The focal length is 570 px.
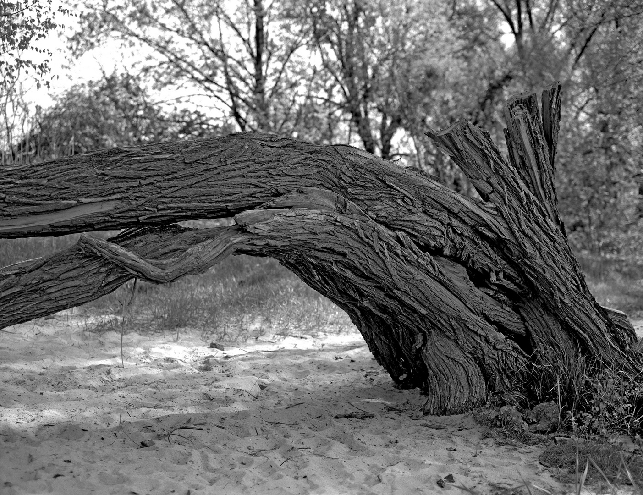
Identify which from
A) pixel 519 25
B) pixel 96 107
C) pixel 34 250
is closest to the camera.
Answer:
pixel 34 250

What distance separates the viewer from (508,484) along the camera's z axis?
2896 mm

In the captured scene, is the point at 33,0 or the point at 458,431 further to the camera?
the point at 33,0

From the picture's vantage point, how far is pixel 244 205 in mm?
3443

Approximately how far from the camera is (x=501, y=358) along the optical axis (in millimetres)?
3809

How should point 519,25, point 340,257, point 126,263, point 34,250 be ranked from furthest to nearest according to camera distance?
point 519,25, point 34,250, point 340,257, point 126,263

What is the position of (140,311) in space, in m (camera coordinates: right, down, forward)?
(-1.87, 0.66, 5.90)

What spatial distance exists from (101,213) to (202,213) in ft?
1.84

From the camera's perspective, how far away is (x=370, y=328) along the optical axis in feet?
13.9

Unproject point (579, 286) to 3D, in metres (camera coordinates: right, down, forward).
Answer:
(1.74, 0.26, 3.86)

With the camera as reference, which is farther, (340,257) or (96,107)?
(96,107)

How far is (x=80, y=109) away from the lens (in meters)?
10.9

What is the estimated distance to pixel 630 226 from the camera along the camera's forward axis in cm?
1305

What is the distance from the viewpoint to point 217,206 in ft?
11.2

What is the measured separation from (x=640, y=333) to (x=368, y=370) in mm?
3022

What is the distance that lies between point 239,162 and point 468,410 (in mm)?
2196

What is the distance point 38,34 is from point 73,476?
424 centimetres

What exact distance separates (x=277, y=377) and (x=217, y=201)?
6.12 ft

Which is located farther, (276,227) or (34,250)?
(34,250)

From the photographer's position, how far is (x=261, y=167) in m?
3.46

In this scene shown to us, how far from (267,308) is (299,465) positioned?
3.52m

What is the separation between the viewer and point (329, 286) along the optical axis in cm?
378

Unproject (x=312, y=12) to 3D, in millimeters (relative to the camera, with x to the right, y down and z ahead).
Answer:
(-199, -5102, 12383)
